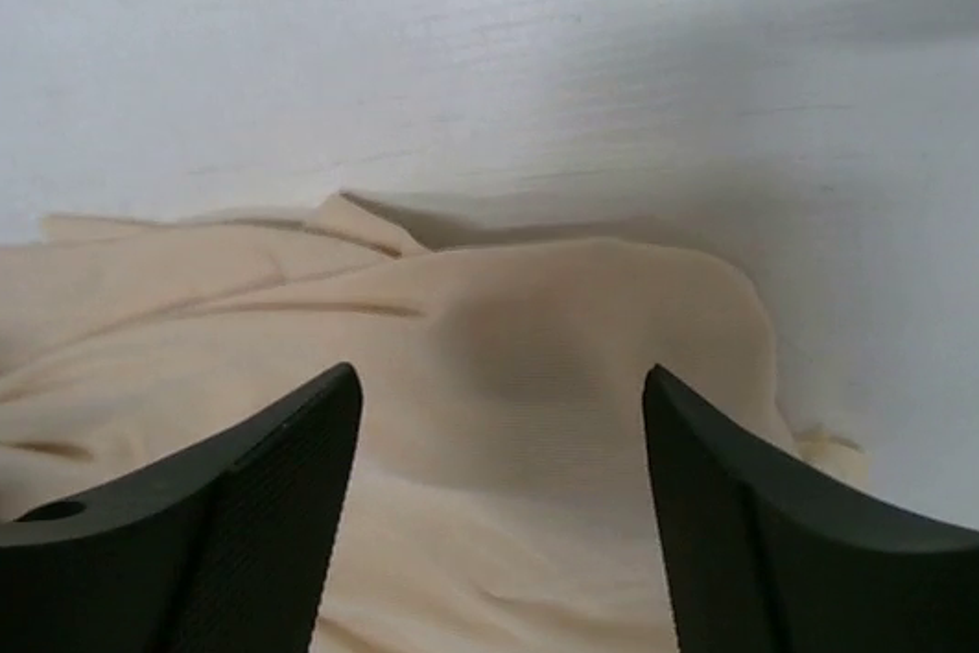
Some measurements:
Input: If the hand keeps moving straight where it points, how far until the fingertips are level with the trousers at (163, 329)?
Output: Around 7.0cm
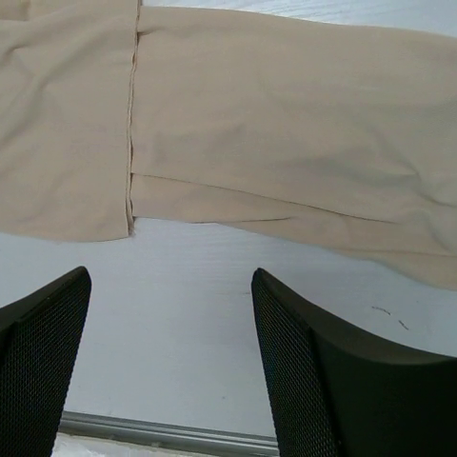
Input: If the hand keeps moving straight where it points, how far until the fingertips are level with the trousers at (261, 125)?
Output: Around 16.9cm
